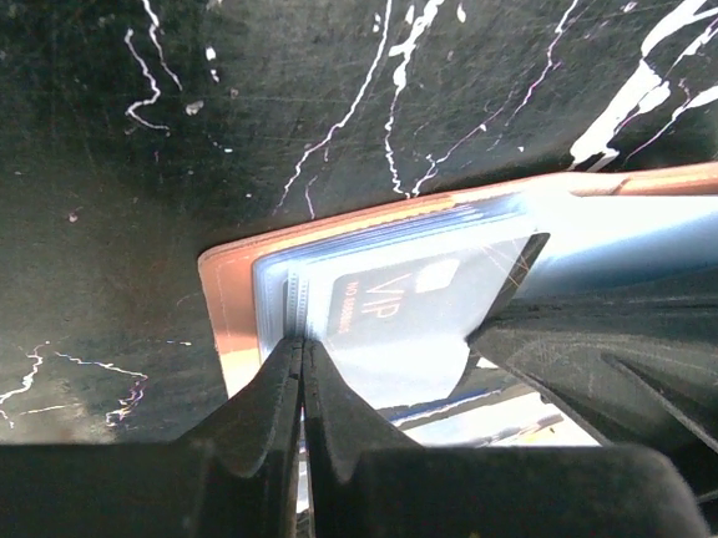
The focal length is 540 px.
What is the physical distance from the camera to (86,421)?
17.0cm

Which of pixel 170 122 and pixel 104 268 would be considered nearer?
pixel 170 122

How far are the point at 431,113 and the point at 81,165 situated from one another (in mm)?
60

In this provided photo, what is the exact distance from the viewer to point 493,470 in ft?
0.108

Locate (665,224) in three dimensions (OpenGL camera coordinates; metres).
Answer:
(0.083, 0.012, -0.154)

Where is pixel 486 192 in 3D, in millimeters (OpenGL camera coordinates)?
(29, 17, -127)

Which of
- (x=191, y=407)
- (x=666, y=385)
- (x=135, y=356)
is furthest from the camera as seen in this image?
(x=191, y=407)

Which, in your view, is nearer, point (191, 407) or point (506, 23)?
point (506, 23)

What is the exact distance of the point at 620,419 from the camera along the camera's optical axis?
0.174 m

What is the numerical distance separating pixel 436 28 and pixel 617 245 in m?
0.100

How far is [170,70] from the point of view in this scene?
0.069 metres

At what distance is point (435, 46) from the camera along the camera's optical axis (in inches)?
3.34

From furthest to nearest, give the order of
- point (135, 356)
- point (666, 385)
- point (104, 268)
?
point (666, 385) > point (135, 356) > point (104, 268)

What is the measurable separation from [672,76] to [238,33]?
0.313ft

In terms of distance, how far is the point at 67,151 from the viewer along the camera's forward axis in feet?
0.242

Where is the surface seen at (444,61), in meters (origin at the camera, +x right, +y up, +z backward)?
(0.013, 0.033, -0.089)

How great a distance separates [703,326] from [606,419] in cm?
4.3

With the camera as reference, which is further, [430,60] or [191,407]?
[191,407]

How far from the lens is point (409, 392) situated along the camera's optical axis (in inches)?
8.10

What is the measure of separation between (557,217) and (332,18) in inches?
3.25

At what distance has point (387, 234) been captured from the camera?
0.386 ft

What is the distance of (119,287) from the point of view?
108 millimetres

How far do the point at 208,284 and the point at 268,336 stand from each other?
28mm
